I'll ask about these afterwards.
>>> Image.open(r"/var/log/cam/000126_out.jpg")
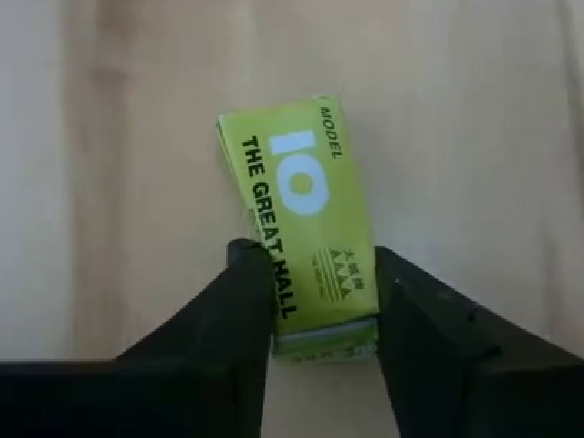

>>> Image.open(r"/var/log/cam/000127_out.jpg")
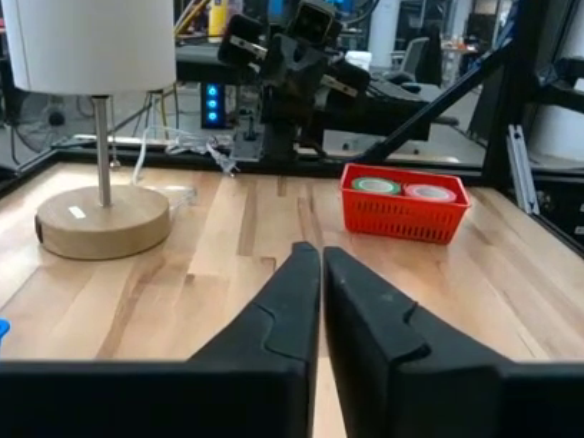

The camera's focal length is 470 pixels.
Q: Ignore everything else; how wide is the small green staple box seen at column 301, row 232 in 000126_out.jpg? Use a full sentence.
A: Width-wise, the small green staple box seen at column 301, row 232 in 000126_out.jpg comes in at 2.4 centimetres.
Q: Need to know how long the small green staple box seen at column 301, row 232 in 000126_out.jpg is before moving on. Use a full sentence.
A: The estimated length of the small green staple box seen at column 301, row 232 in 000126_out.jpg is 5.9 centimetres.
